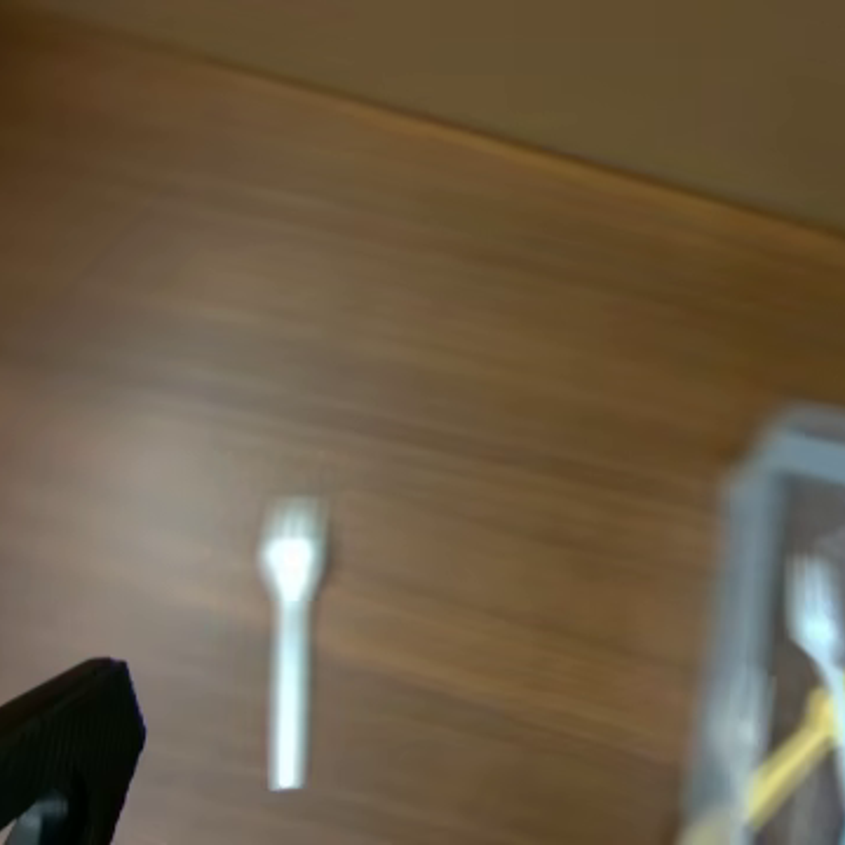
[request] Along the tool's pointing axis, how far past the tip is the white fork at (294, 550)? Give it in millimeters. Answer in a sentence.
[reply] The gripper's remaining advance to be level with the white fork at (294, 550) is 307mm.
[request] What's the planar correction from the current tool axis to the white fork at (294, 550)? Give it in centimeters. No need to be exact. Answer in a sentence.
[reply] To line the gripper up with the white fork at (294, 550) in its own frame, it should move 13cm left and 20cm down.
